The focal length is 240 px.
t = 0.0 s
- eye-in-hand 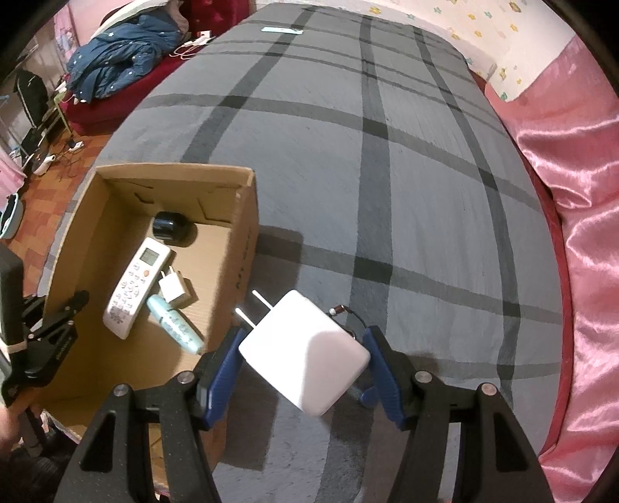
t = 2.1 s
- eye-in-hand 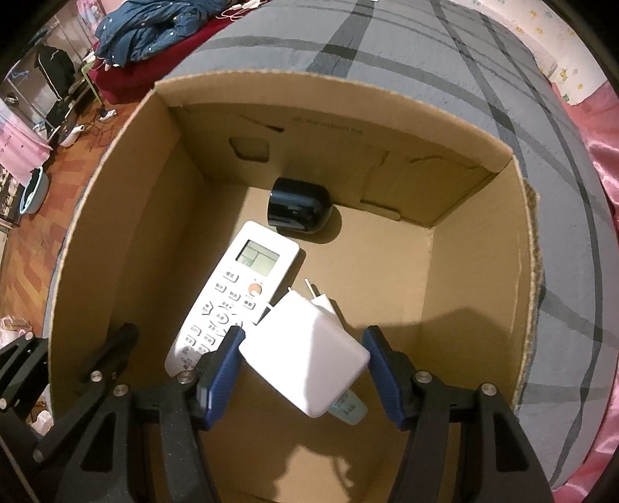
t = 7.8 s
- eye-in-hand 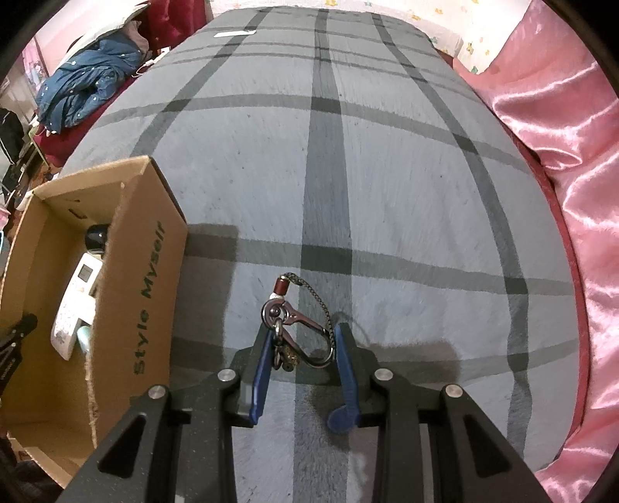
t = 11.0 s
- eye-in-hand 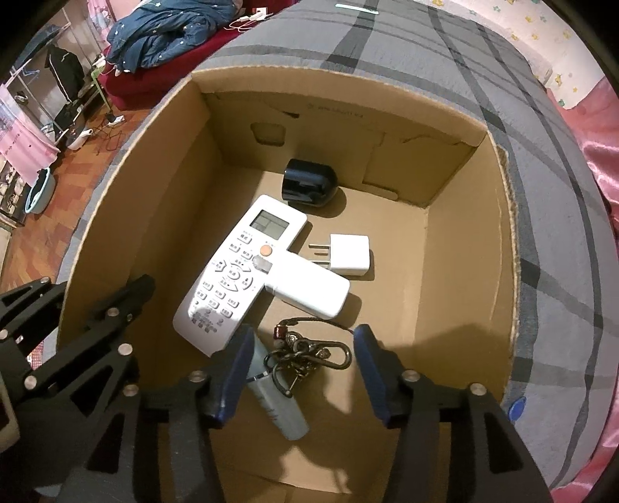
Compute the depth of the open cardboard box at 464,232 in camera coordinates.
About 0.14 m.
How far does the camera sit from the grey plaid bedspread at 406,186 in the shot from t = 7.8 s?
0.30 m or so.
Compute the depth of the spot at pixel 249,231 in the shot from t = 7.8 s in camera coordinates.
Depth: 0.26 m.
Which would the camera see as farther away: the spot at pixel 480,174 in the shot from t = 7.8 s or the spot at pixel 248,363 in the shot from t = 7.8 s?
the spot at pixel 480,174 in the shot from t = 7.8 s
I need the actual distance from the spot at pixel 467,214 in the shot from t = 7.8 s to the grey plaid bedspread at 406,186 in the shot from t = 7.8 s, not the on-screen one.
It comes to 0.11 m.
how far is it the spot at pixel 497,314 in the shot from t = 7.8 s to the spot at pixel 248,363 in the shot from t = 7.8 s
approx 0.32 m
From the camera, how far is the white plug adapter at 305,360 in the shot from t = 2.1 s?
Maybe 0.10 m.
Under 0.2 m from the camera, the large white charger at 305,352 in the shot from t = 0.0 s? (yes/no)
Yes
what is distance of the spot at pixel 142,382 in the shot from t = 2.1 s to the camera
That's 0.14 m.
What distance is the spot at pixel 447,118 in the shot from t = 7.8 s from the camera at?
Roughly 0.39 m.
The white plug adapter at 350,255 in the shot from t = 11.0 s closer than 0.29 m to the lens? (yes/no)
Yes
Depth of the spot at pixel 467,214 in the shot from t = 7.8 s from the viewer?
Around 0.30 m.
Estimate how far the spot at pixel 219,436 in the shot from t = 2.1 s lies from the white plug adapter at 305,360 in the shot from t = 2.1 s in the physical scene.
It's about 0.13 m.
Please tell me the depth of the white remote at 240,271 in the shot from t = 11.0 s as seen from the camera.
0.17 m from the camera.
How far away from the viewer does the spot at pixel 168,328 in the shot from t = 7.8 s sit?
Maybe 0.20 m.
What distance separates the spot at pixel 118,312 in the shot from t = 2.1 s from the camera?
It's 0.11 m away.
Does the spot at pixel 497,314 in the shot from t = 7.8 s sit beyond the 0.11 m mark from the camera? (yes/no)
Yes
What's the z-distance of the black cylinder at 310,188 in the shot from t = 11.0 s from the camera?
Looks like 0.18 m.
